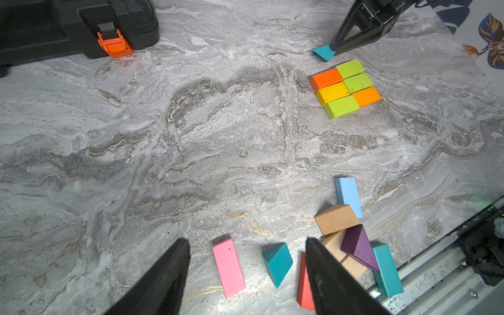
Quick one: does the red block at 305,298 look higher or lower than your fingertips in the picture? Lower
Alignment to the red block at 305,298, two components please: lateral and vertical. Right: 3.1 inches / down: 7.6 inches
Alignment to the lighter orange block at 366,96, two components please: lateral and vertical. Right: 9.2 inches / up: 0.7 inches
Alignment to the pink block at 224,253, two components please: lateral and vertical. Left: 1.3 inches / down: 5.6 inches
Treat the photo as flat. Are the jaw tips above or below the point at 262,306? Above
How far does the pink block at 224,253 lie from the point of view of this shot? Approx. 9.6 inches
